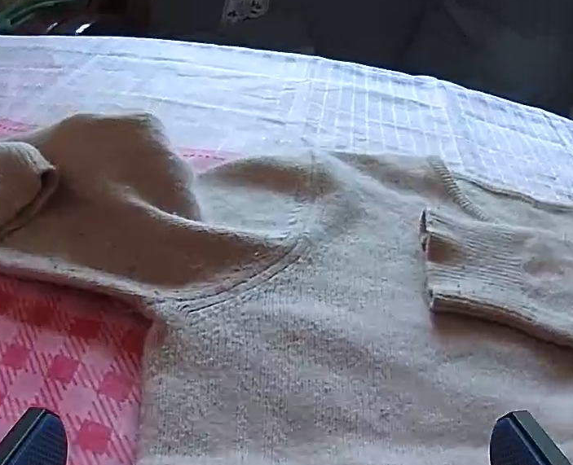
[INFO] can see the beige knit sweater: yes
